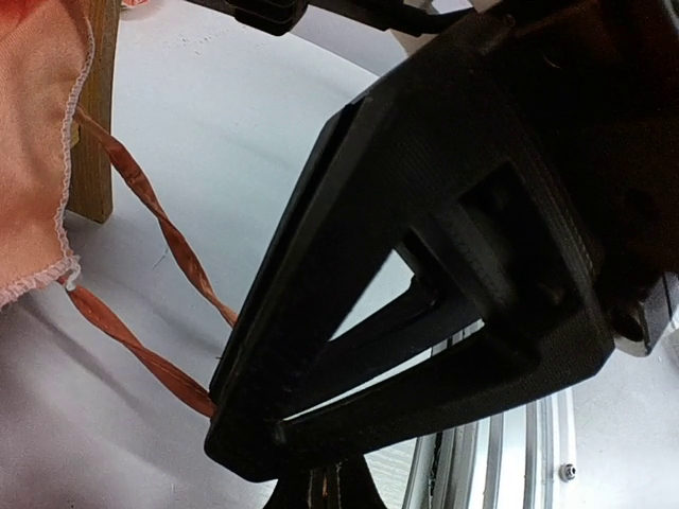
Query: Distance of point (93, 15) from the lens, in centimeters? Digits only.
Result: 8.3
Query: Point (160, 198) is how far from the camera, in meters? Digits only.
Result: 0.181
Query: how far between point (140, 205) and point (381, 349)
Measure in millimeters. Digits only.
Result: 151
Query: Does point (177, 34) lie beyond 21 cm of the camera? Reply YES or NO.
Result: YES
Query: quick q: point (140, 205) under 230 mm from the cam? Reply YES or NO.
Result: YES
